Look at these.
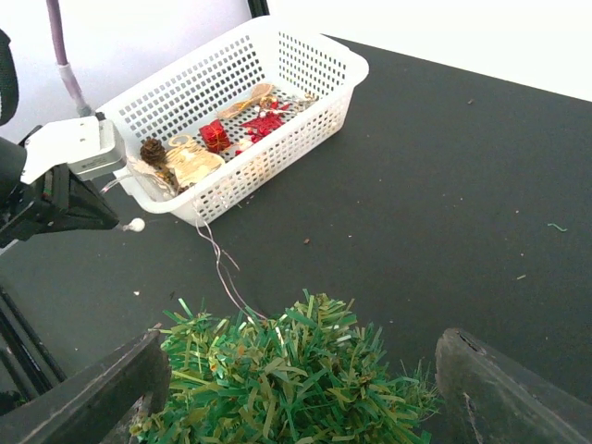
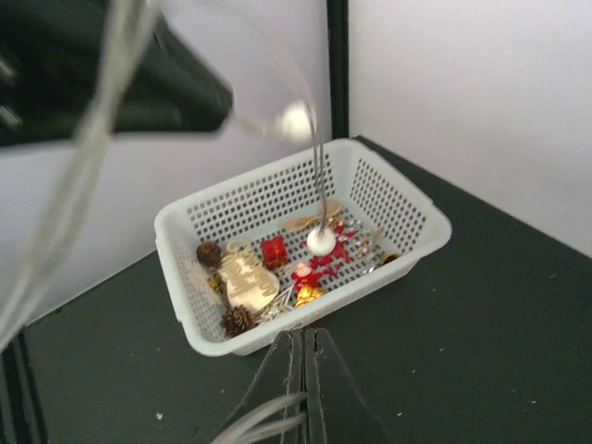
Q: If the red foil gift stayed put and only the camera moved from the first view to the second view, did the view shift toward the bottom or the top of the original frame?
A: the top
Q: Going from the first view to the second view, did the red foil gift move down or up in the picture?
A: down
